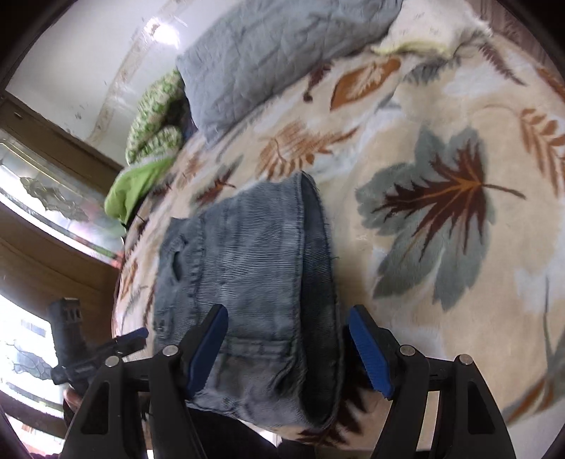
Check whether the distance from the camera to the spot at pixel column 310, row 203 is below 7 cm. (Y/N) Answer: N
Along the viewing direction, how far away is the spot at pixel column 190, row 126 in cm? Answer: 63.4 cm
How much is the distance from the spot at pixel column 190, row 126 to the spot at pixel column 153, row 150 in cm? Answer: 16.0 cm
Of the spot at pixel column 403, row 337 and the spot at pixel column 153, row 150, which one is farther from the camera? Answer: The spot at pixel column 153, row 150
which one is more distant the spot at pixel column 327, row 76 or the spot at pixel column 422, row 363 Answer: The spot at pixel column 327, row 76
